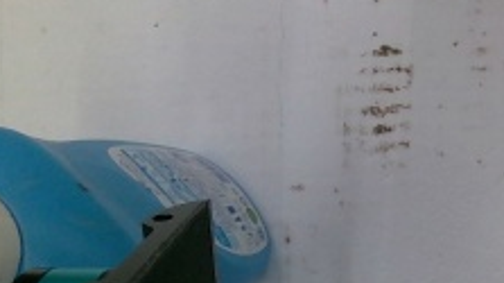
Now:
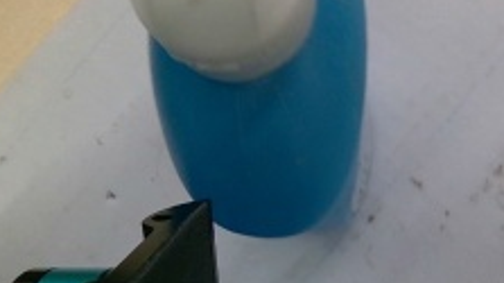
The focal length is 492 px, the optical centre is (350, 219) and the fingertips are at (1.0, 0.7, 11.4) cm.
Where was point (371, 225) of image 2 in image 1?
[291, 243]
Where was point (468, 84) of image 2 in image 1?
[273, 87]
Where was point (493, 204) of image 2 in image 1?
[363, 155]
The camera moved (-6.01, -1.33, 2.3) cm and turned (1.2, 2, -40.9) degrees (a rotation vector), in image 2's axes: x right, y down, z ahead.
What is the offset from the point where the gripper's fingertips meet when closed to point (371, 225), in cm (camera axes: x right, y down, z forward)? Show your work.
Same point in image 1: (291, 243)
Lens distortion: small
With the camera's turn undone = (291, 243) rotated by (-1.2, -2, 40.9) degrees = (270, 202)
Disparity in x = 270 − 371 = -101 px
Pixels from centre = 270 − 350 = -80 px
Depth = (focal length × move right − pixels from centre × move ahead) ÷ disparity = (492 × (-6.01) − (-80) × 2.3) ÷ (-101) = (-2956.92 − (-184)) ÷ (-101) = -2772.92 ÷ (-101) = 27.5 cm
Right of the camera = (x − centre x) × depth ÷ focal length = (371 − 350) × 27.5 ÷ 492 = 1.2 cm
Down from the camera = (y − centre y) × depth ÷ focal length = (225 − 219) × 27.5 ÷ 492 = 0.3 cm
From the fingertips = (right, down, depth) − fingertips = (1.2, 0.3, 27.5) − (1.0, 0.7, 11.4) = (0.2, -0.4, 16.1) cm
Would the fingertips close on that exact spot? no
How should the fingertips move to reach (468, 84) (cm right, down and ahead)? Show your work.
Same point in image 1: (273, 87)
Lens distortion: small
With the camera's turn undone = (273, 87) rotated by (-1.2, -2, 40.9) degrees = (359, 73)
Disparity in x = 359 − 468 = -109 px
Pixels from centre = 359 − 350 = 9 px
Depth = (focal length × move right − pixels from centre × move ahead) ÷ disparity = (492 × (-6.01) − 9 × 2.3) ÷ (-109) = (-2956.92 − 20.7) ÷ (-109) = -2977.62 ÷ (-109) = 27.3 cm
Right of the camera = (x − centre x) × depth ÷ focal length = (468 − 350) × 27.3 ÷ 492 = 6.5 cm
Down from the camera = (y − centre y) × depth ÷ focal length = (84 − 219) × 27.3 ÷ 492 = -7.5 cm
From the fingertips = (right, down, depth) − fingertips = (6.5, -7.5, 27.3) − (1.0, 0.7, 11.4) = (5.5, -8.2, 15.9) cm
Would the fingertips close on that exact spot? no
